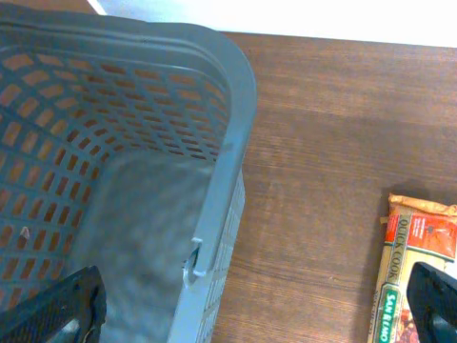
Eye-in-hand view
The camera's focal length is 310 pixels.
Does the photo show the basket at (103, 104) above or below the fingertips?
above
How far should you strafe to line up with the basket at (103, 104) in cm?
18.6 centimeters to the left
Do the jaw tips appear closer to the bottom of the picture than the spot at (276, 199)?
yes
